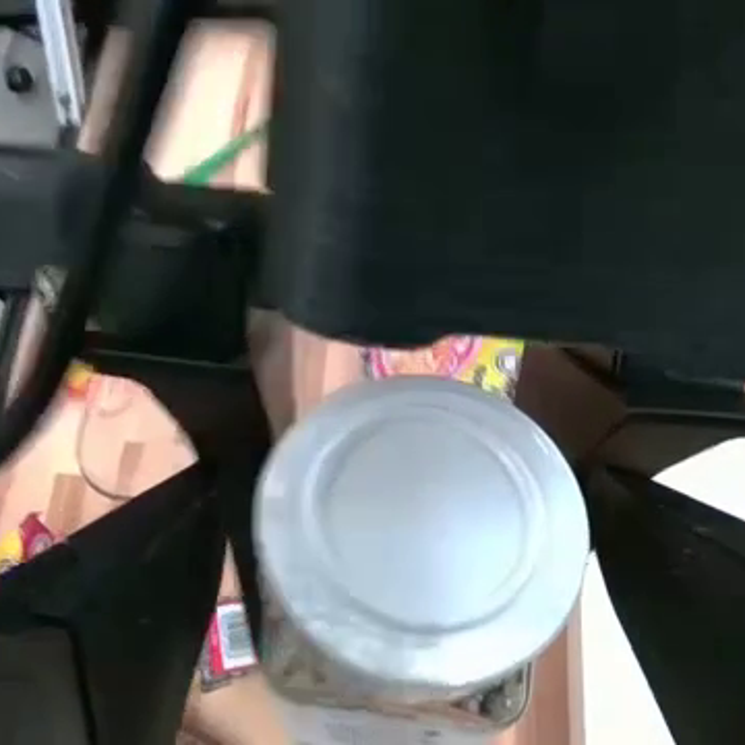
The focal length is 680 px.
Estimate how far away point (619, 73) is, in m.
0.043
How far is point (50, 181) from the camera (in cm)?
9.4
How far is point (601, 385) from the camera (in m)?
0.108
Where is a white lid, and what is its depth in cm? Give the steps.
Location: (421, 520)
Edges: (259, 491), (582, 572)
Apparent size = √((582 - 259)² + (572 - 491)²) = 333 px
True size ≈ 4.4 cm
Distance = focal length × true size / apparent size = 680 × 4.4 / 333 = 9.0 cm
